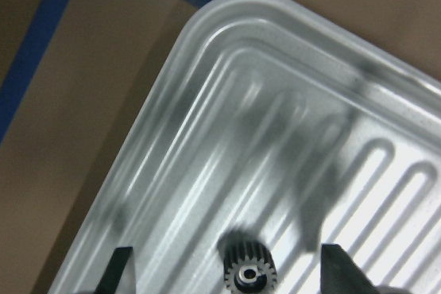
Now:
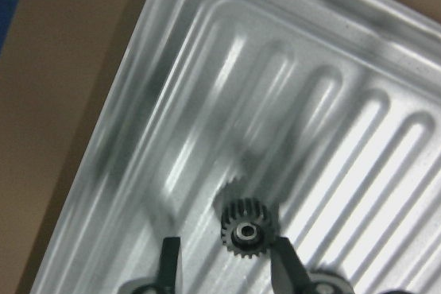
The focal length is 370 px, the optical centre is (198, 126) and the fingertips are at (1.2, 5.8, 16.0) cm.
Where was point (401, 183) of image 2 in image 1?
[404, 228]
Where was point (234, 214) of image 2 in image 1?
[236, 259]
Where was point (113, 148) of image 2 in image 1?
[129, 179]
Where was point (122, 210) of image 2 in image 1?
[133, 239]
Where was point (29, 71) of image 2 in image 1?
[54, 104]
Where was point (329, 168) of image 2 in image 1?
[335, 210]
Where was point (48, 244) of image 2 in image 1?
[60, 268]
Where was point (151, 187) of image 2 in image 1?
[162, 219]
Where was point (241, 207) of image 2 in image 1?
[242, 251]
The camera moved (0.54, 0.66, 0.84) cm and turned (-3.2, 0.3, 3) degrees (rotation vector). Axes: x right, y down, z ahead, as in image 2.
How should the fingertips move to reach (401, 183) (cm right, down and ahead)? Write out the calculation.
Match in image 1: (404, 228)
Lens distortion: small
Without the rotation = (404, 228) rotated by (3.2, -0.3, -3) degrees = (403, 195)
Disparity in y = 195 - 183 = 12 px
Pixels from centre = 195 - 126 = 69 px
Depth = (focal length * move down - pixels from centre * move ahead) / disparity = (370 * 0.66 - 69 * 0.84) / 12 = (244.2 - 57.96) / 12 = 186.24 / 12 = 15.5 cm
Right of the camera = (x - centre x) * depth / focal length = (401 - 198) * 15.5 / 370 = 8.5 cm
Down from the camera = (y - centre y) * depth / focal length = (183 - 126) * 15.5 / 370 = 2.4 cm
From the fingertips = (right, down, depth) - fingertips = (8.5, 2.4, 15.5) - (1.2, 5.8, 16.0) = (7.3, -3.4, -0.5) cm
Between the fingers? no
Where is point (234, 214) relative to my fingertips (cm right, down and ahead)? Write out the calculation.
Match in image 1: (236, 259)
Lens distortion: too large to triangulate
Depth ≈ 14.7 cm
Right of the camera = (x - centre x) * depth / focal length = (234 - 198) * 14.7 / 370 = 1.4 cm
Down from the camera = (y - centre y) * depth / focal length = (214 - 126) * 14.7 / 370 = 3.5 cm
From the fingertips = (right, down, depth) - fingertips = (1.4, 3.5, 14.7) - (1.2, 5.8, 16.0) = (0.2, -2.3, -1.3) cm
Between the fingers? no
